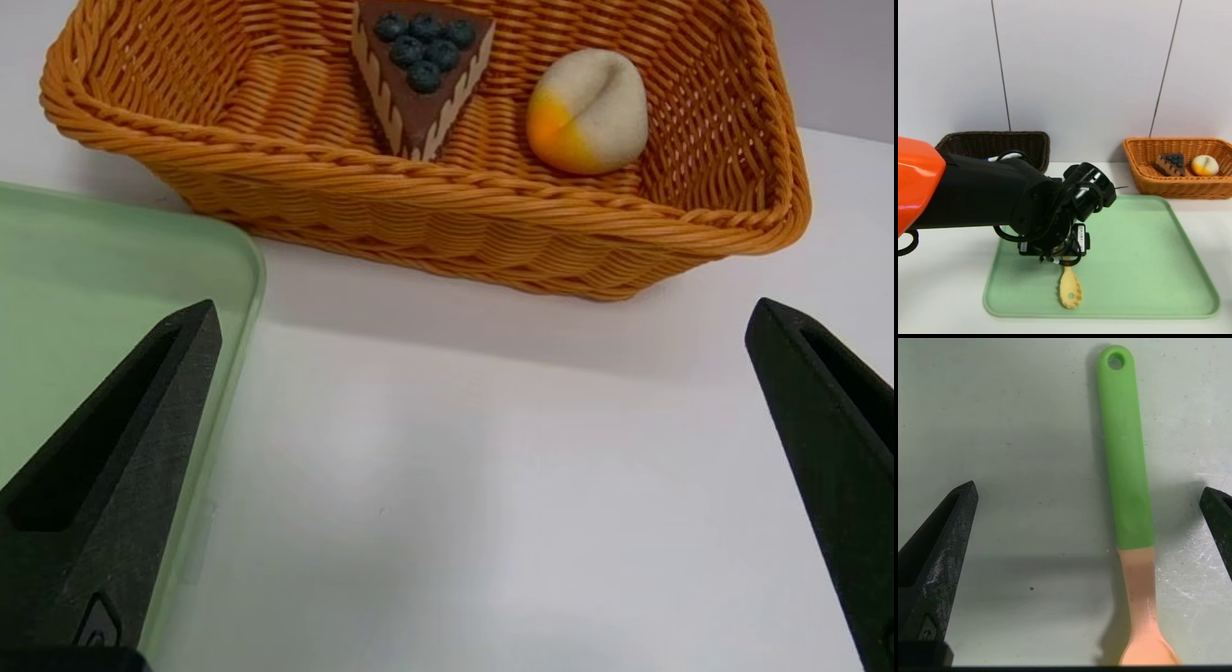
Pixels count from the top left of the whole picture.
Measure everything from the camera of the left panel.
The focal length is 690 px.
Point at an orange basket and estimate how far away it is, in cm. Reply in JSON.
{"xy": [480, 199], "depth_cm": 24.6}
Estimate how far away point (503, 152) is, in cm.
36.9
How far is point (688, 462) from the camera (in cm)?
29.6
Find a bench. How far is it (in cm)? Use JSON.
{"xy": [416, 497], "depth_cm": 27.4}
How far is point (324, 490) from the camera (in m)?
0.271
